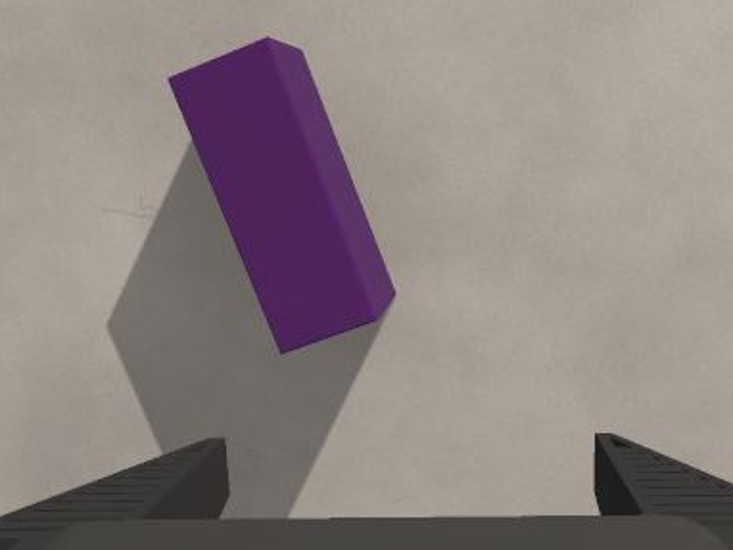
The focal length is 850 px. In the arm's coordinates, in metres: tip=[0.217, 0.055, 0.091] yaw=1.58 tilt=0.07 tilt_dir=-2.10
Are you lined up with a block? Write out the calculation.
Block: at (284, 192)
Where the gripper would land: (438, 369)
Offset right in the picture ≈ -0.029 m
Offset up in the picture ≈ 0.046 m
Picture right, in the arm's axes = (cos(yaw), sin(yaw)) = (cos(1.58), sin(1.58)) = (-0.009, 1.000)
Picture up, in the arm's axes = (-sin(yaw), cos(yaw)) = (-1.000, -0.009)
Move = offset right × picture right + offset up × picture up = -0.029 × (-0.009, 1.000) + 0.046 × (-1.000, -0.009) = (-0.046, -0.029) m
Goal = tip + move = (0.217, 0.055) + (-0.046, -0.029) = (0.171, 0.026) m
Length of the move = √((-0.046)² + (-0.029)²) = 0.054 m
Lined up (within 0.02 m)? 0.054 ≥ 0.02, so no
